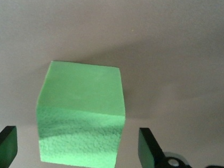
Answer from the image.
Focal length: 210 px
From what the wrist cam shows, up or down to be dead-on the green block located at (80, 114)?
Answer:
Looks like up.
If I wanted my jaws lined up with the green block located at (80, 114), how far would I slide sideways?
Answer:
0.4cm right, roughly.
